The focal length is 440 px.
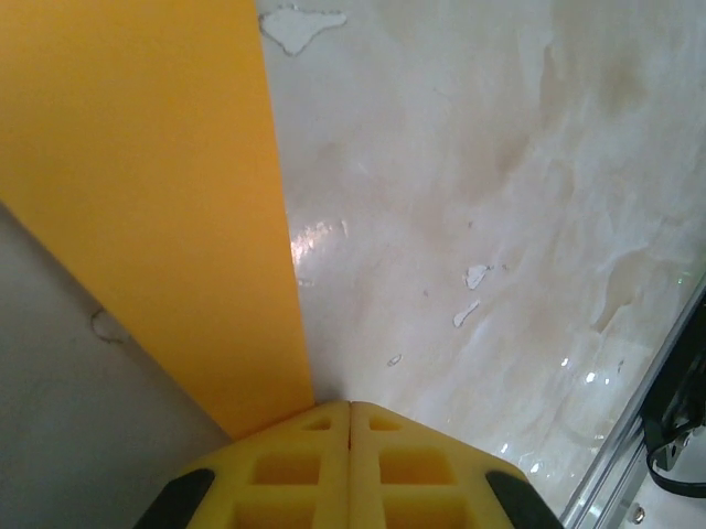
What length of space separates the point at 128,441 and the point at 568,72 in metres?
0.135

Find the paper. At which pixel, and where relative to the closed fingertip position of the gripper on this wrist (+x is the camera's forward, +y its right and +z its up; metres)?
(143, 198), offset (-0.038, -0.027, 0.043)

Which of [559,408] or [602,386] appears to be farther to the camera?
[602,386]

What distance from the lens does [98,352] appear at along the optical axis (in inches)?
2.45

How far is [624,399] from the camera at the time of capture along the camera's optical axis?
0.208 m

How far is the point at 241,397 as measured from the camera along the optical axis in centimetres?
7.3

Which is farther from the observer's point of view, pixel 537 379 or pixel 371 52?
pixel 537 379

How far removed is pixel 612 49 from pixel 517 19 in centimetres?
5.0

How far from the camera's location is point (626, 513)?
24.9cm

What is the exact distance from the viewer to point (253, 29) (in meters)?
0.058

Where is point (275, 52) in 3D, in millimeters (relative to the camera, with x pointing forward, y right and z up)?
(68, -11, 34)

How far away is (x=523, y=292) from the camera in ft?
0.423

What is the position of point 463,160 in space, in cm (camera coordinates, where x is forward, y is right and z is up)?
(10.0, 2.7, 2.5)

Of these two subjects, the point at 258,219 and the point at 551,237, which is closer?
the point at 258,219

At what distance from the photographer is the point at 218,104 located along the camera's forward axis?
0.190 feet

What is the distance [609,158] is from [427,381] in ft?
0.326

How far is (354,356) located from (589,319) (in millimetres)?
114

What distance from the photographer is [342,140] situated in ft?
0.259
